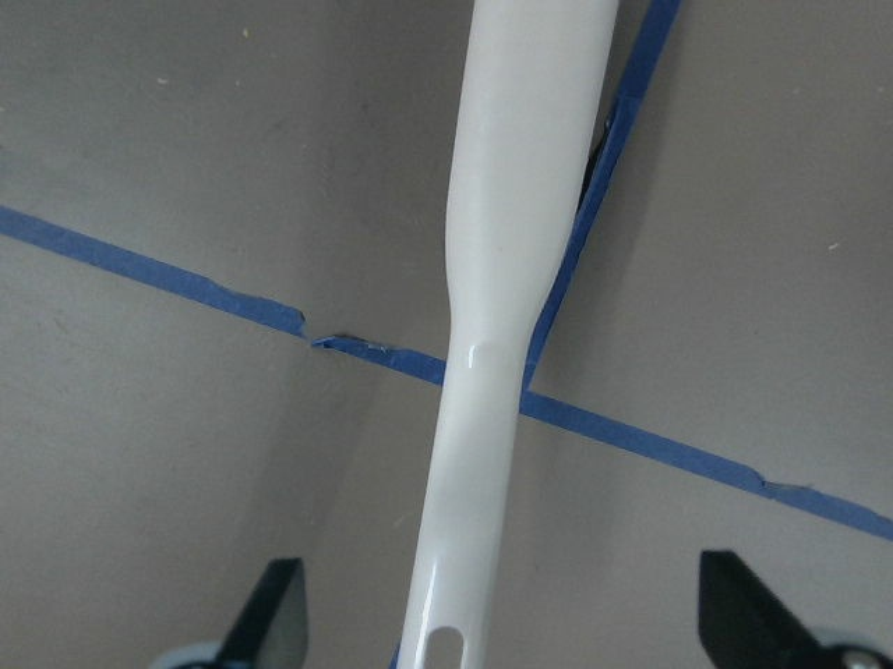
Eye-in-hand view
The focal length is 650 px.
fingers to the white brush handle how far -> 13.6 centimetres
